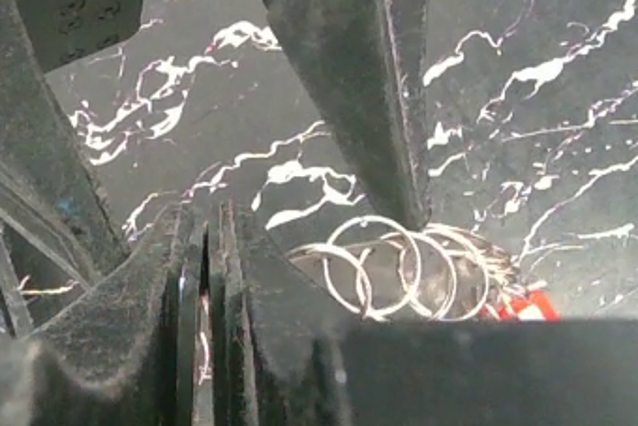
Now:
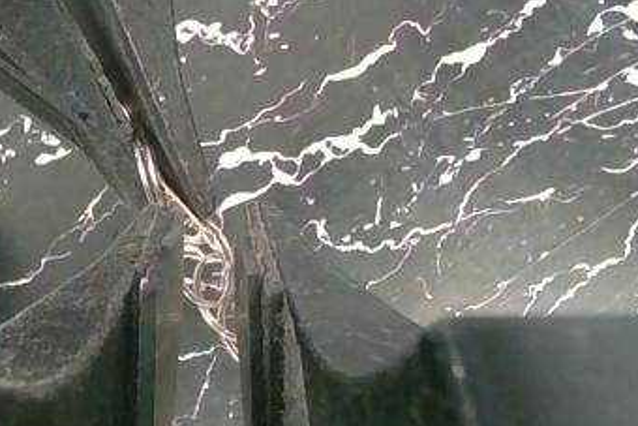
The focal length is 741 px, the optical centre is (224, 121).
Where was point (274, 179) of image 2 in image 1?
[326, 197]
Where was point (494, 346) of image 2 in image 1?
on the gripper
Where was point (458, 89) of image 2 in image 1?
[530, 108]
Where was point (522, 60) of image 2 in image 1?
[603, 80]
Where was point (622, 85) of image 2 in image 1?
out of view
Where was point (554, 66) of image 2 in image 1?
out of view
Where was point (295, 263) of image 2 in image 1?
on the gripper
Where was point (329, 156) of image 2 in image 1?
hidden
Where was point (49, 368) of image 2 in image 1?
on the gripper
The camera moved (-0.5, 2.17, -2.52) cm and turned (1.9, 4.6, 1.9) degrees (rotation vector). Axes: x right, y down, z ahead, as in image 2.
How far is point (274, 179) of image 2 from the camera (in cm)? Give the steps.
Same point in image 1: (326, 197)
Lens distortion: small
With the camera's turn undone = (326, 197) rotated by (-1.9, -4.6, -1.9) degrees = (269, 219)
Disparity in y = 219 - 179 = 40 px
Pixels from centre = 219 - 121 = 98 px
Depth = (focal length * move down - pixels from centre * move ahead) / disparity = (741 * 2.17 - 98 * (-2.52)) / 40 = (1607.97 - (-246.96)) / 40 = 1854.93 / 40 = 46.4 cm
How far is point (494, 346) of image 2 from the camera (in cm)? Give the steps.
Same point in image 1: it moves with the camera, so can't triangulate
Depth ≈ 4.1 cm
